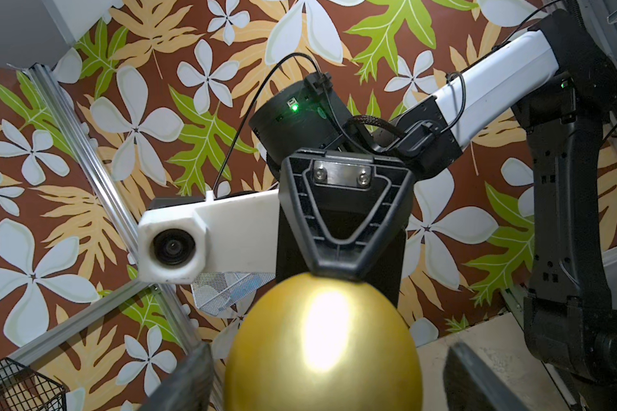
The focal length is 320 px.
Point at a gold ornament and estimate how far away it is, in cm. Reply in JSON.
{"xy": [324, 373], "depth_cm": 8.0}
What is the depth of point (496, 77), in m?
0.31
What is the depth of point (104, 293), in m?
0.71
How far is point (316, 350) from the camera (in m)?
0.08
